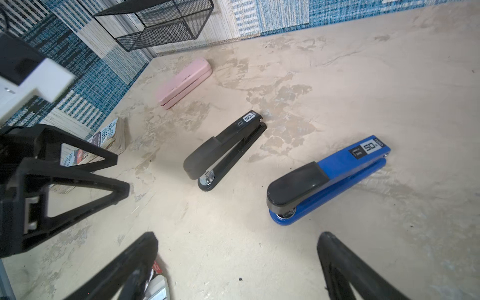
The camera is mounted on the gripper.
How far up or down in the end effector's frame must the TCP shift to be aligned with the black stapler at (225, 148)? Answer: 2.9 centimetres down
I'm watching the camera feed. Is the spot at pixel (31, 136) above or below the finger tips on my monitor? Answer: above
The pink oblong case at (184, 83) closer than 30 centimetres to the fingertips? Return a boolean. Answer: false
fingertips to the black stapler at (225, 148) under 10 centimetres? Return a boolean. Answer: false
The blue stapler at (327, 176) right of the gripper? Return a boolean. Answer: true
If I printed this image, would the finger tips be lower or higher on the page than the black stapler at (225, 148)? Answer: lower
